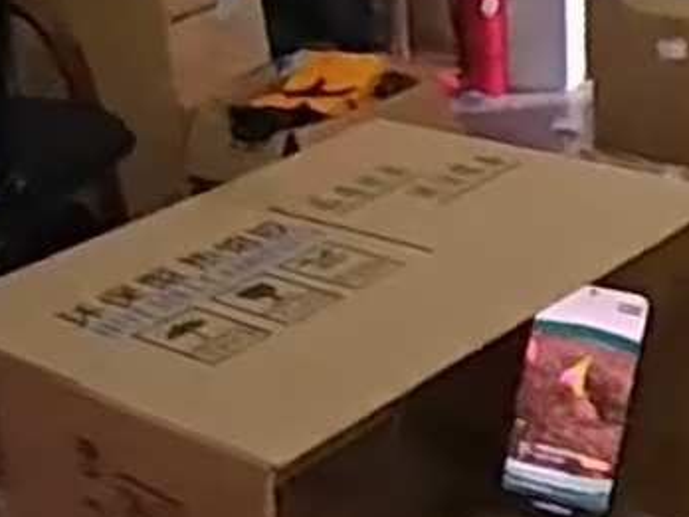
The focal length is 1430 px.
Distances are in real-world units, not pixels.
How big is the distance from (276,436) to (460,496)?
21.3cm

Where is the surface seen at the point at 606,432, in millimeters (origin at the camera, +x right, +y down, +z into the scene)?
(173, 115, 942)

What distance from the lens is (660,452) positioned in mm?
939

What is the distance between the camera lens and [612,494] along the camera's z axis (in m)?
0.941

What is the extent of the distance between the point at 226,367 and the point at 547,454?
0.998 ft

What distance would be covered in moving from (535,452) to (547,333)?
7.9cm

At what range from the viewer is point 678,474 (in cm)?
93.8

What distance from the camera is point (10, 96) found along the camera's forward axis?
2552 millimetres

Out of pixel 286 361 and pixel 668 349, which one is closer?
pixel 286 361

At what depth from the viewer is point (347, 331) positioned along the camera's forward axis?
2.619 ft

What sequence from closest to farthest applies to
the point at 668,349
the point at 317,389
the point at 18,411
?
the point at 18,411
the point at 317,389
the point at 668,349

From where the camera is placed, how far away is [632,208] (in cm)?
101.7

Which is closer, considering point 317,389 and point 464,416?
point 317,389

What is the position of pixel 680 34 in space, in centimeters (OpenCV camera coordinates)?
(58.9, -39.2, 253.0)

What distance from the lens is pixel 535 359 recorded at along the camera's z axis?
947 millimetres

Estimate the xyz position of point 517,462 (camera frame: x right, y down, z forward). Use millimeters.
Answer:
(115, 135, 945)

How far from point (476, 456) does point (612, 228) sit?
19.4 cm

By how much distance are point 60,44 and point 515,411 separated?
1.860 meters

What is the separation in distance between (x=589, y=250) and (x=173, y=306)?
0.357 meters

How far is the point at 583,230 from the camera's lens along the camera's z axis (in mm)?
997

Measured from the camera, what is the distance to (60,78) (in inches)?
105.43

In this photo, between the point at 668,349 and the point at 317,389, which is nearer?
the point at 317,389

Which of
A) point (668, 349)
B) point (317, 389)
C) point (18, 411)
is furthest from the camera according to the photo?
point (668, 349)
